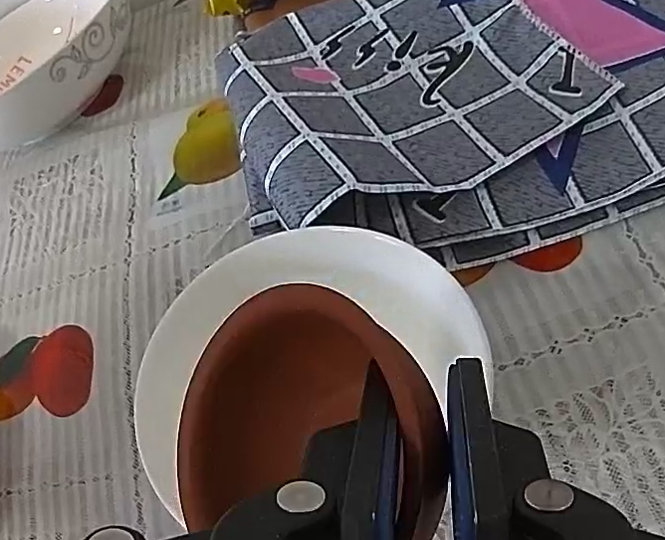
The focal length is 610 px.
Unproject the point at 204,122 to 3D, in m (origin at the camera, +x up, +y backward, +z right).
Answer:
(0.088, -0.364, -0.080)

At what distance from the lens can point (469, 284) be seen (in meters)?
0.264

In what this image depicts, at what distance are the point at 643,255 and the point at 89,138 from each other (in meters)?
0.352

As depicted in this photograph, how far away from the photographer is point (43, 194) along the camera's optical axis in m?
0.378

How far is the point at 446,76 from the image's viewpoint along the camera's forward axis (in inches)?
11.90

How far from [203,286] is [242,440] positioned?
0.106 m

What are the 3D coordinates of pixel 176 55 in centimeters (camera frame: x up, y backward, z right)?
(16.0, -43.8, -12.2)

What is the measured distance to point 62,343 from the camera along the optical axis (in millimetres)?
305

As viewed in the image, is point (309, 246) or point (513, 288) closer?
point (309, 246)

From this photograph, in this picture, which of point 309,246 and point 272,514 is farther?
point 309,246

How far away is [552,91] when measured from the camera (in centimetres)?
27.8

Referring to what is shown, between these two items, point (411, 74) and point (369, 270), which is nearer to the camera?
point (369, 270)

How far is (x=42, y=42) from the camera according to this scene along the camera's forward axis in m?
0.475

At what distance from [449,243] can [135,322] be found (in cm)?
16.1

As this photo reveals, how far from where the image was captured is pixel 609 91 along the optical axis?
0.858 ft

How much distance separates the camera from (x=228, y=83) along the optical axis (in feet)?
1.038

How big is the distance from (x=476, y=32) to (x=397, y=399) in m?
0.261
